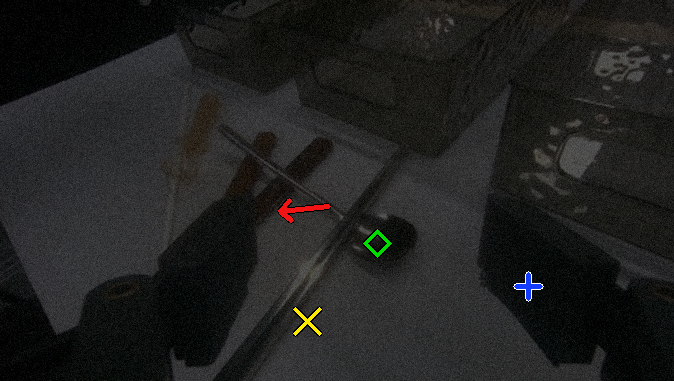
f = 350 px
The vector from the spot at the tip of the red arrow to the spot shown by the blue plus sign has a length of 7.1 inches.
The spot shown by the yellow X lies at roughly 7.3 inches from the camera.
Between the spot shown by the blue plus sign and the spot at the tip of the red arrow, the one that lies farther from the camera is the spot at the tip of the red arrow.
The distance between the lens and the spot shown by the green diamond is 7.8 inches.
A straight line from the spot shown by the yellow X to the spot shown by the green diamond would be 2.2 inches long.
